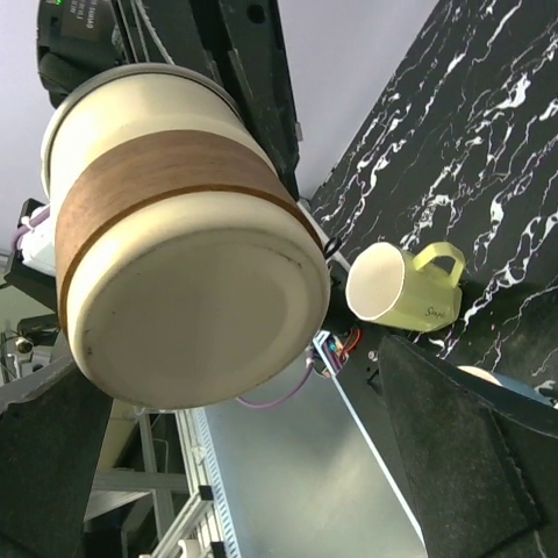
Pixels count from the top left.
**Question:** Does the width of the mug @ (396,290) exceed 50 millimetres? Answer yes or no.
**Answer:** Yes.

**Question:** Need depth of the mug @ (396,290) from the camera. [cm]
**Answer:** Roughly 45.5 centimetres.

